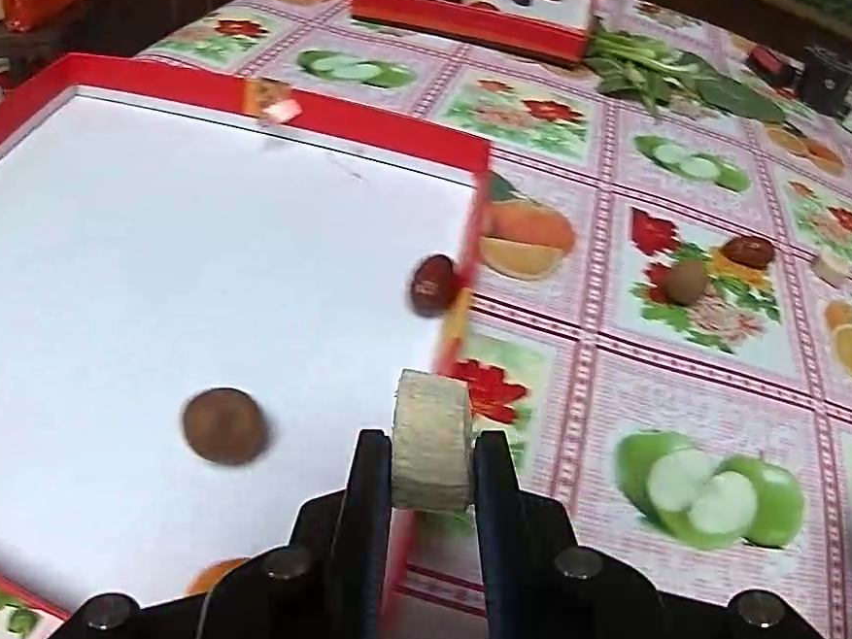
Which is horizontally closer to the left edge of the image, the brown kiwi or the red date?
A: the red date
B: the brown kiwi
B

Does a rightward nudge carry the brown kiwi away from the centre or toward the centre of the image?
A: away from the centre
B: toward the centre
B

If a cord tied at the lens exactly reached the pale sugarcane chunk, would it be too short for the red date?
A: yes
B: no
A

